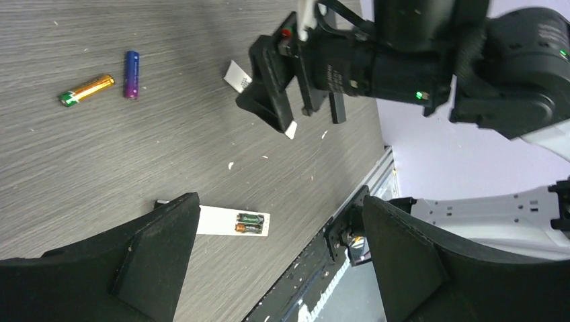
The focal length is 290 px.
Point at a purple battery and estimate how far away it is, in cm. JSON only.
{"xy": [133, 57], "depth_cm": 26.2}
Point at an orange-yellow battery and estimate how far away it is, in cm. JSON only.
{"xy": [103, 82], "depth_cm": 24.2}
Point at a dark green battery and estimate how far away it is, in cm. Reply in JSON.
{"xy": [246, 218], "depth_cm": 35.1}
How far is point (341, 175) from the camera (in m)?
0.593
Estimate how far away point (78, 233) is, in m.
0.235
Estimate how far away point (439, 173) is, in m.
0.779
